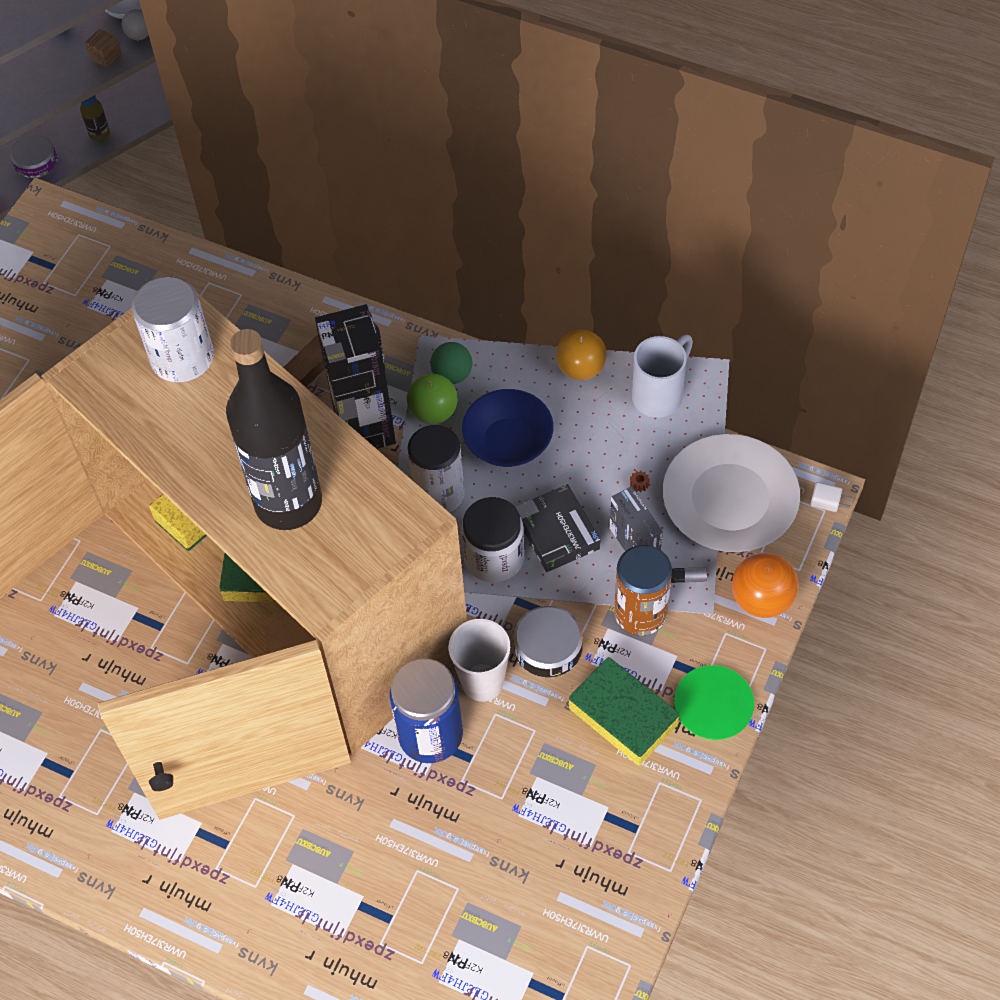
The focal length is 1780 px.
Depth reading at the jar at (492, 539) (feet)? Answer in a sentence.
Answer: It's 7.2 ft away.
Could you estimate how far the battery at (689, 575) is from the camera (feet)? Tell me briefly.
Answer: About 7.3 ft from the camera.
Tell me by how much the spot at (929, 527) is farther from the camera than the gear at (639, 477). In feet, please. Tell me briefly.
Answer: Looks like 2.3 ft.
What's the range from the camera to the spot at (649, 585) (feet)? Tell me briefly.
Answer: Roughly 6.9 ft.
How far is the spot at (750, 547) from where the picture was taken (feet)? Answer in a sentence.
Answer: The camera is 7.4 ft from the spot at (750, 547).
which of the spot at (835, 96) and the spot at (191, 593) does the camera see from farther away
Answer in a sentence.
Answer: It's the spot at (835, 96).
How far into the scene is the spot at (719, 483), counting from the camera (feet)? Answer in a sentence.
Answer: The depth is 7.6 ft.
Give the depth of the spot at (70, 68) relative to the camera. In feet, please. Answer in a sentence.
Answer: The camera is 11.0 ft from the spot at (70, 68).
